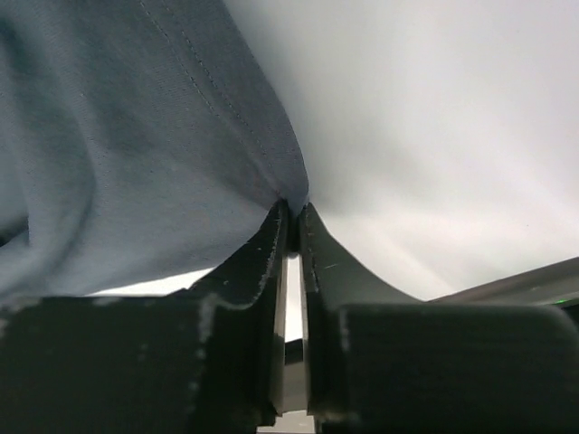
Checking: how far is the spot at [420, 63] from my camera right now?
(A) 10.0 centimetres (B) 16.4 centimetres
(A) 10.0 centimetres
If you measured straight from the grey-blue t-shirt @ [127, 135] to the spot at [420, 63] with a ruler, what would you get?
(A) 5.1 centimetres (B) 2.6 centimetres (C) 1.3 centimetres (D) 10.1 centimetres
(D) 10.1 centimetres
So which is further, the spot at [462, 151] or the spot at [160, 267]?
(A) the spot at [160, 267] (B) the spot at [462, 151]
(A) the spot at [160, 267]
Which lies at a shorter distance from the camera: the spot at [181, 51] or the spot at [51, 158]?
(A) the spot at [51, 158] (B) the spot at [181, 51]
(B) the spot at [181, 51]
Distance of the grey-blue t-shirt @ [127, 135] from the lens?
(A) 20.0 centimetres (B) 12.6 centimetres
(B) 12.6 centimetres
